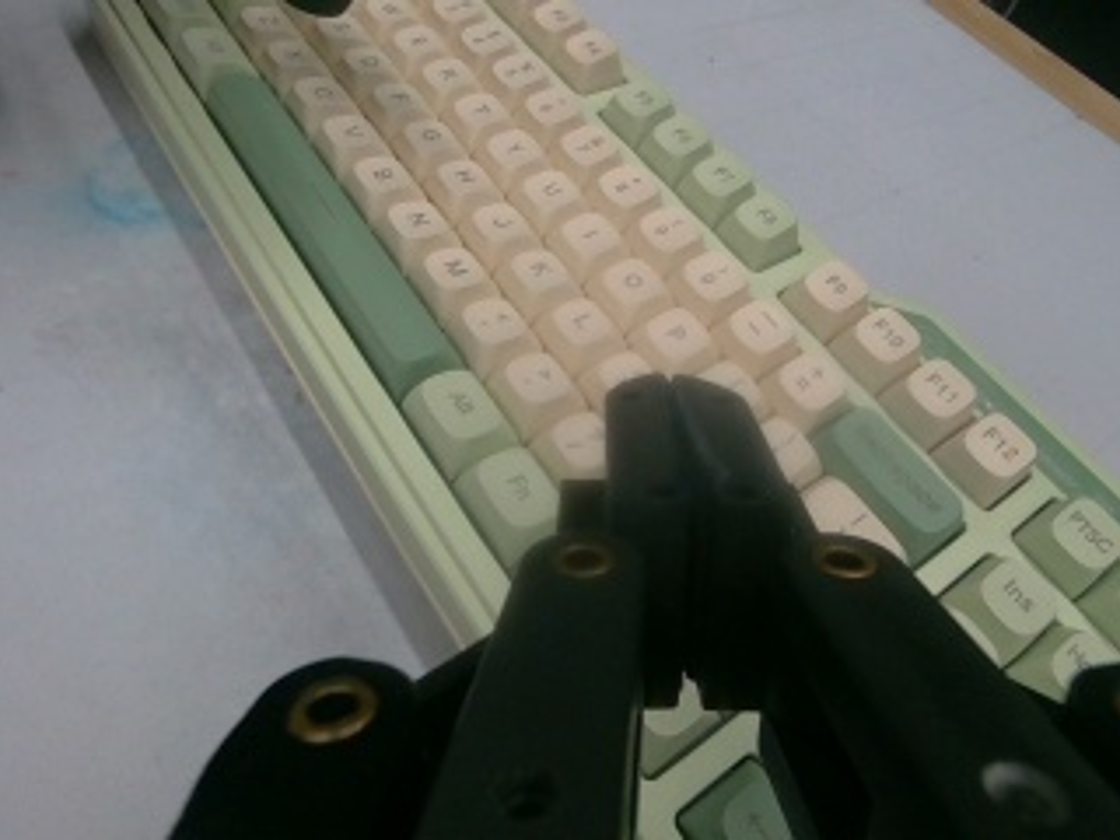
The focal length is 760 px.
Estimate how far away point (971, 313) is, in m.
0.269
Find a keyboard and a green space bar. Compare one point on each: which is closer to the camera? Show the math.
Keyboard: at (509, 243), depth ≈ 19.5 cm
Green space bar: at (400, 341), depth ≈ 17.2 cm
Depths: 17.2 < 19.5
Answer: green space bar
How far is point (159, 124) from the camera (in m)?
0.217
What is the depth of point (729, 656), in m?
0.081
